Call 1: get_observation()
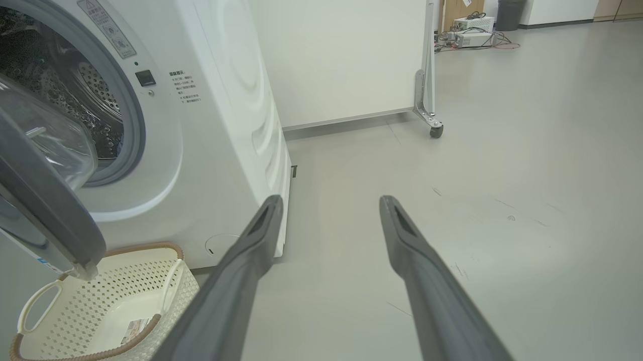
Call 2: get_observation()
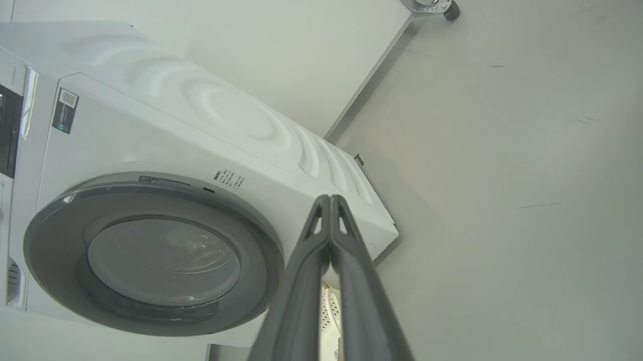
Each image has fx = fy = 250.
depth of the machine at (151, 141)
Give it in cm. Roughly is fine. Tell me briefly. Estimated at 38 cm.
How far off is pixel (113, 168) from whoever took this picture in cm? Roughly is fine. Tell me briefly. About 39 cm.
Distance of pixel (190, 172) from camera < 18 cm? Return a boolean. False
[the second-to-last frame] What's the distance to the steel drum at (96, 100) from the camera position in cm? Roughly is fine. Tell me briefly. Looks like 69 cm.
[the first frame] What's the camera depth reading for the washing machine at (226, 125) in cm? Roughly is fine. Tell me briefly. 40 cm.
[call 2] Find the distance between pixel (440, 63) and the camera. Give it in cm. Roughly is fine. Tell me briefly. About 80 cm from the camera.
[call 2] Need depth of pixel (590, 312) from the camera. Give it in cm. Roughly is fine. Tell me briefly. 32 cm, roughly.
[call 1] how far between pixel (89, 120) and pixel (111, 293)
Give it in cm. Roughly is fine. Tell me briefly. 48 cm or so.
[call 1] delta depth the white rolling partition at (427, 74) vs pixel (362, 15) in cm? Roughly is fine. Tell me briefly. Estimated 15 cm.
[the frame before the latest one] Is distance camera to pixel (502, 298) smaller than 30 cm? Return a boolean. False
